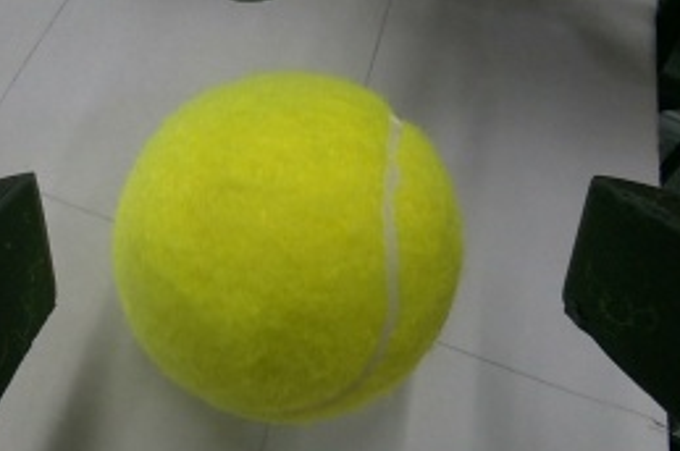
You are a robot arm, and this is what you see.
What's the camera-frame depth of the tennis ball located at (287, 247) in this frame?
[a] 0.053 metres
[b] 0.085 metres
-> b
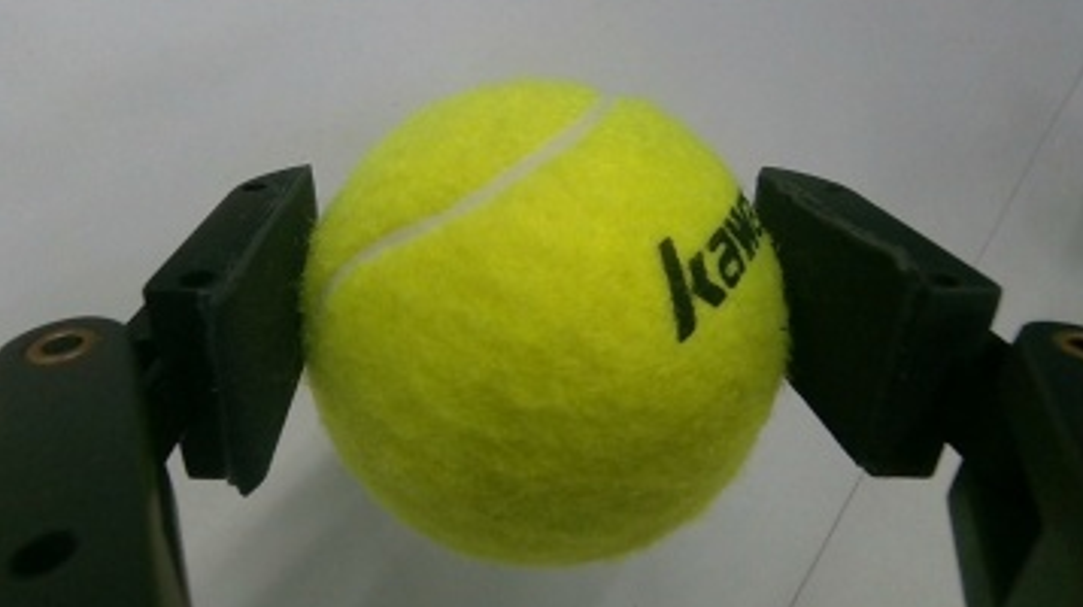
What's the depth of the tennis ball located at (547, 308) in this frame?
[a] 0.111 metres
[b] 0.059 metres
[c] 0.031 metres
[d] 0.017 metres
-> b
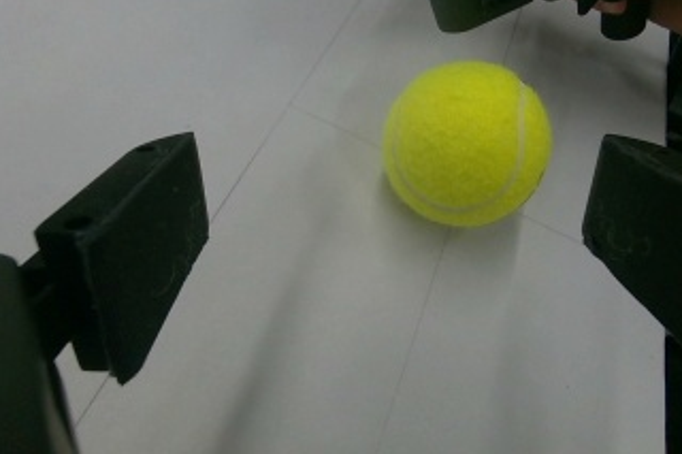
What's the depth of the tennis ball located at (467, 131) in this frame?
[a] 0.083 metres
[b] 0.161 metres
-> b
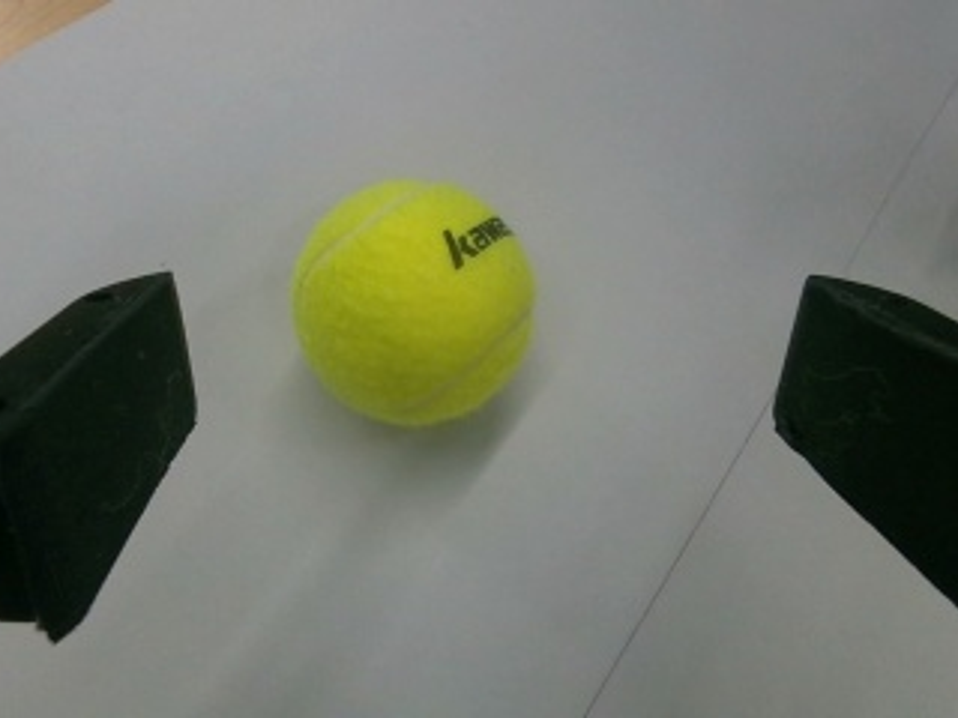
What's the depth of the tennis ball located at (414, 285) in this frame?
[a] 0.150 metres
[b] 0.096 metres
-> a
